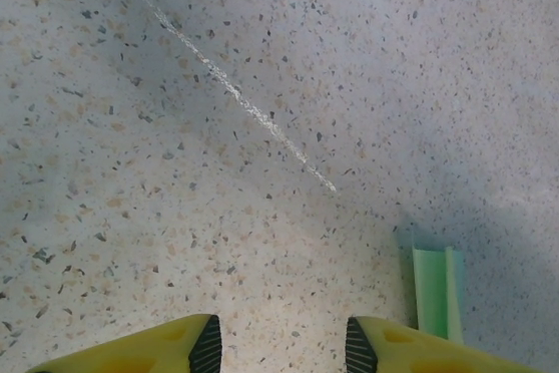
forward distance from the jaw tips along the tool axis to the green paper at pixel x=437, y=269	5 inches
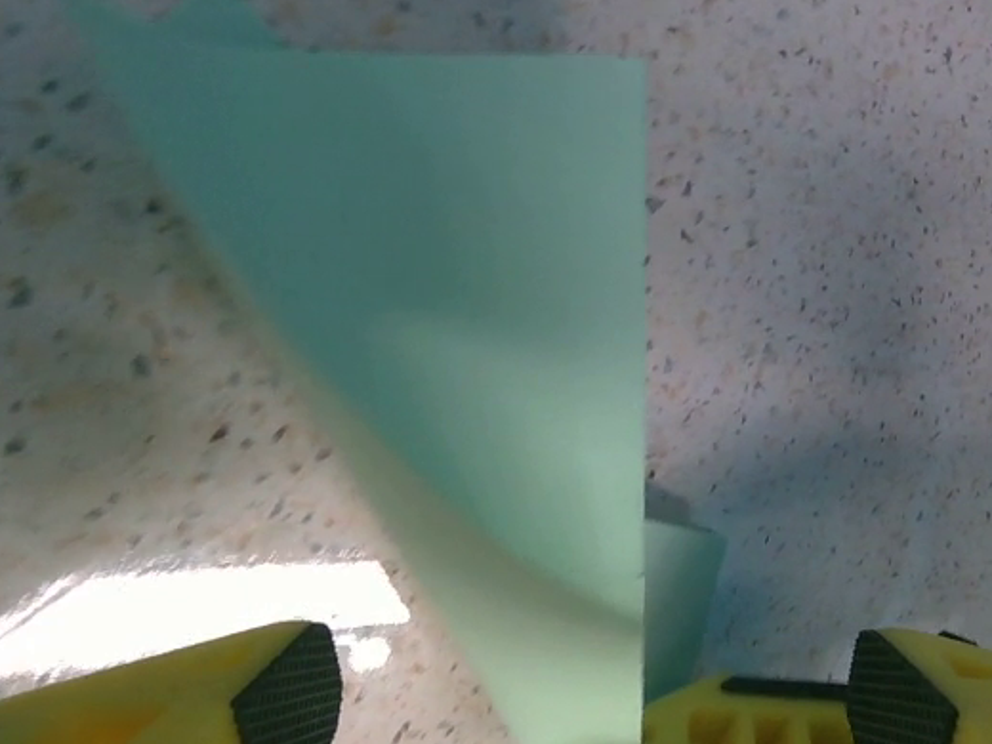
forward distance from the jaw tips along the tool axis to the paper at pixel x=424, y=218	2 inches
